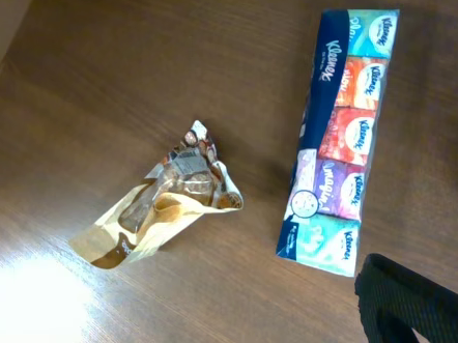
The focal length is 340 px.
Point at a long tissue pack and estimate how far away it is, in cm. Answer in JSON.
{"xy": [318, 239], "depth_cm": 31.9}
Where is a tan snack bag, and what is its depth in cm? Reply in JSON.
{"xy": [187, 189], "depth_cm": 37.7}
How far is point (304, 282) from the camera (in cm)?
37.2
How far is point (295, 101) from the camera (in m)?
0.404
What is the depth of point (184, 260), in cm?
41.7
